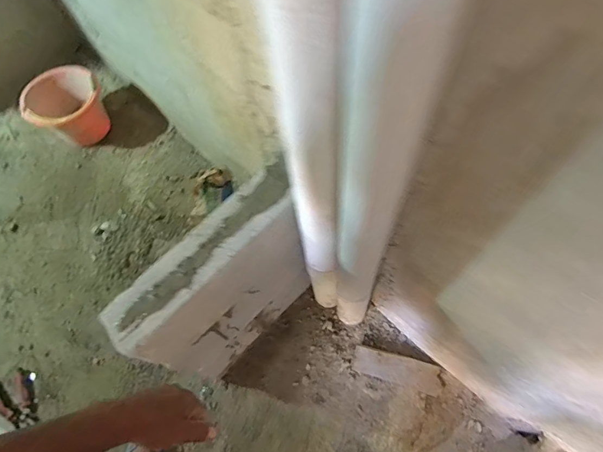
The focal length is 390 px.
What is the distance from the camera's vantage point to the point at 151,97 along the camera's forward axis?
1.63m

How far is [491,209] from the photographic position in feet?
1.57

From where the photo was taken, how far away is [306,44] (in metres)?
0.36

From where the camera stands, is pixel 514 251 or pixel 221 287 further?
pixel 221 287

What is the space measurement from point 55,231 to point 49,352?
44.0 centimetres

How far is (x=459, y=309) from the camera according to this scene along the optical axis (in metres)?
0.77

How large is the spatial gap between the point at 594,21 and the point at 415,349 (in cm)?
109.1

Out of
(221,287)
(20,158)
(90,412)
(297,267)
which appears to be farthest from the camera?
(20,158)

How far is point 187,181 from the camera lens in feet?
5.03

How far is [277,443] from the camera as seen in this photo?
1.13m

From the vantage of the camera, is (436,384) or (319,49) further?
(436,384)

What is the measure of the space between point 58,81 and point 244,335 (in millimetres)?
1245

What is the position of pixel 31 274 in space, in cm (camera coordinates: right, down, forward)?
(-96.1, 17.4, 142.4)

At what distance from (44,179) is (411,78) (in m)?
1.65

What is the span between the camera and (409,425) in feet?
3.67

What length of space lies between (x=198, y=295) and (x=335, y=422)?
67.4 centimetres

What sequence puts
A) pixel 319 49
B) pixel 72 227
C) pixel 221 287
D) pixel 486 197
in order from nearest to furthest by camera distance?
1. pixel 319 49
2. pixel 486 197
3. pixel 221 287
4. pixel 72 227

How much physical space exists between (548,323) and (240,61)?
673mm

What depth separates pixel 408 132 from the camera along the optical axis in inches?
15.79

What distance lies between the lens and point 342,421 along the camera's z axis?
1138mm

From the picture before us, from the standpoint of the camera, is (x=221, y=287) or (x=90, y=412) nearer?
(x=90, y=412)

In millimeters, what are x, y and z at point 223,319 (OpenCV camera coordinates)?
(-180, 220, 916)

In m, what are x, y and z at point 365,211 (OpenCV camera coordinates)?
(0.090, -0.019, 0.536)
